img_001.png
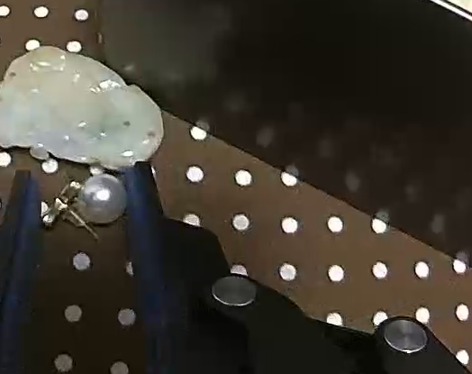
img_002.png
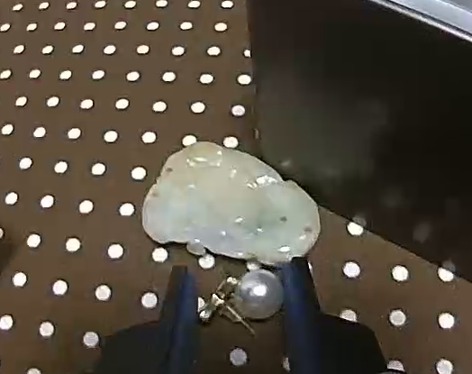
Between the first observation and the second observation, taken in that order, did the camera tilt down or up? up
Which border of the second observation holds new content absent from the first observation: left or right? left
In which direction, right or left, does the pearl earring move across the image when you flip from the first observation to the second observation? right
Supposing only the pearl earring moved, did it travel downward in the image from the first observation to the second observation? yes
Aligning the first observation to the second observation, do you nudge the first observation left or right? right
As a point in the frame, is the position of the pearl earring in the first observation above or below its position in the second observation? above
